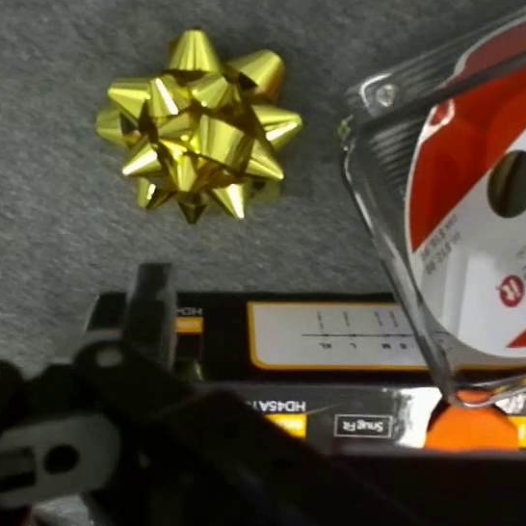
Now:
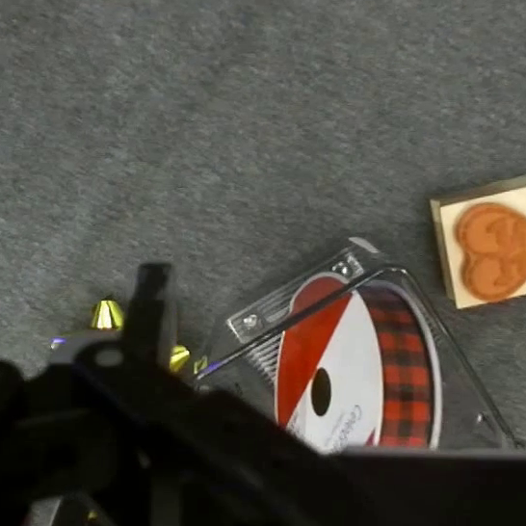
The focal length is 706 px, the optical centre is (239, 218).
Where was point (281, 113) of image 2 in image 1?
out of view
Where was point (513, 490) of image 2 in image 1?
on the gripper
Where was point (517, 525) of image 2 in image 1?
on the gripper
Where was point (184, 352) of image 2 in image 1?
[292, 122]
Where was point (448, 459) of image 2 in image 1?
on the gripper
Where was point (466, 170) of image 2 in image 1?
out of view
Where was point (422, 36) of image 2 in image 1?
out of view
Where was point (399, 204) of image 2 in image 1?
out of view
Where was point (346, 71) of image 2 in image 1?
out of view
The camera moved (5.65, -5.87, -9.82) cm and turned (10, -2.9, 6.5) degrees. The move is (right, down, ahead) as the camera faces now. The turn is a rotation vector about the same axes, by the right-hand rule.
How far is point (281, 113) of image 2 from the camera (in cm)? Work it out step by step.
Same point in image 1: out of view, so can't triangulate
Estimated depth ≈ 32.8 cm
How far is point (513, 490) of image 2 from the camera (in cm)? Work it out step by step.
Same point in image 1: it moves with the camera, so can't triangulate
Estimated depth ≈ 9.0 cm
